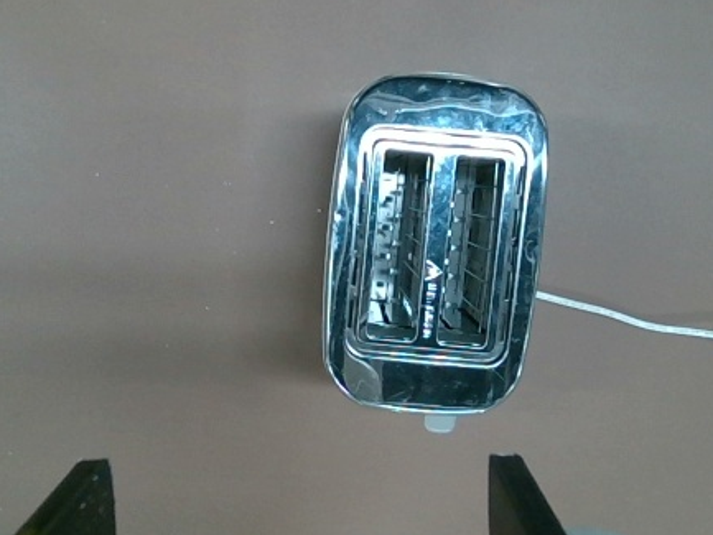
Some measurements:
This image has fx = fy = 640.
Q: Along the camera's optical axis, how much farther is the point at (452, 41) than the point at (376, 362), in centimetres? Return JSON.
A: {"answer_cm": 15}
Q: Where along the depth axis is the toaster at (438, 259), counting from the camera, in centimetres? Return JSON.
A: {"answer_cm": 47}
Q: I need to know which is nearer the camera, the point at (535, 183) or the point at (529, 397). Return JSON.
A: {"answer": "point at (535, 183)"}
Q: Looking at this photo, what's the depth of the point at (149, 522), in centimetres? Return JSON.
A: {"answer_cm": 68}
